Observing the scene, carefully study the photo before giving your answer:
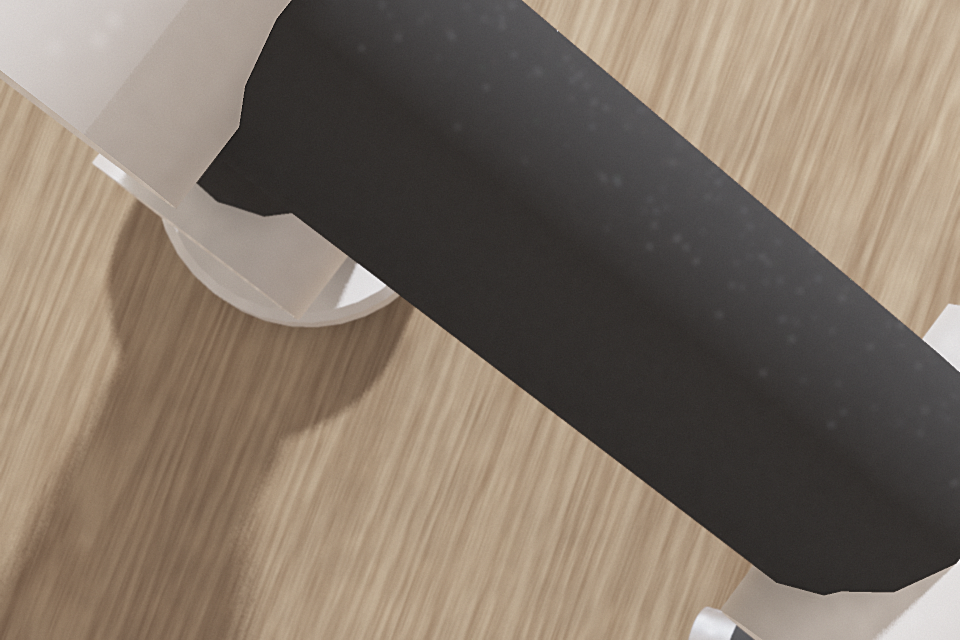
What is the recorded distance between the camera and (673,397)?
1.862 ft

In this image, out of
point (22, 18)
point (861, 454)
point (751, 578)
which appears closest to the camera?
point (22, 18)

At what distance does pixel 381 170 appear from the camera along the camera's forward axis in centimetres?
53.3

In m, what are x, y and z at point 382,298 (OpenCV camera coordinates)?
(-0.040, -0.009, 0.994)

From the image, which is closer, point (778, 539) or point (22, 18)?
point (22, 18)

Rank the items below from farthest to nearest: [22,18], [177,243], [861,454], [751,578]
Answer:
[177,243], [751,578], [861,454], [22,18]

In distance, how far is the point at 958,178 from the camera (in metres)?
1.03

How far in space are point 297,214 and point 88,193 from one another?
1.604 feet

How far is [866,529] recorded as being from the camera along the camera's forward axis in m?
0.59

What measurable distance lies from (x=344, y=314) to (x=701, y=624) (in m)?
0.19

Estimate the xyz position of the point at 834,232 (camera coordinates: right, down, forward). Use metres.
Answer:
(0.149, -0.037, 1.028)

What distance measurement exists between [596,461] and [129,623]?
0.21 meters

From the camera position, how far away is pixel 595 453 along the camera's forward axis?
1.02 meters

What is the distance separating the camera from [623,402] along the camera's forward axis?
0.57 m

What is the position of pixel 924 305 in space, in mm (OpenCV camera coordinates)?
(187, -6, 1026)

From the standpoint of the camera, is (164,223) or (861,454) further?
(164,223)

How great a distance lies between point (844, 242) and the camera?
1.03 meters

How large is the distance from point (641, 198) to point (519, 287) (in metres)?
0.03

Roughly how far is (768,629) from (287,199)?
169 mm

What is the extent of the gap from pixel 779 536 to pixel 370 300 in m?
0.42

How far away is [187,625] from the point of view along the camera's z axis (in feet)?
3.34

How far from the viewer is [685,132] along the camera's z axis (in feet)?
3.38
